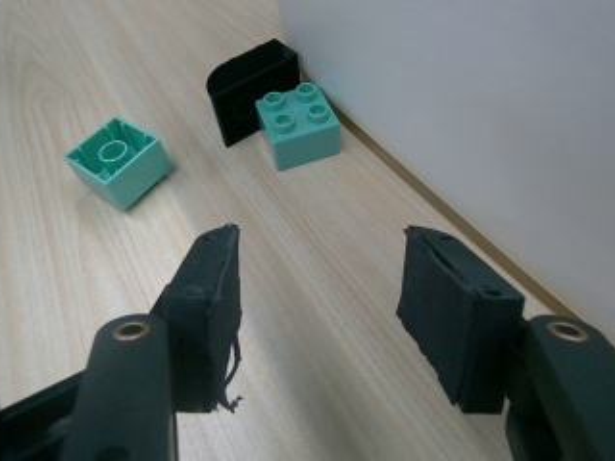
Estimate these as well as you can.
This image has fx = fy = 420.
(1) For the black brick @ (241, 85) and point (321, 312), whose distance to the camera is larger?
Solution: The black brick @ (241, 85)
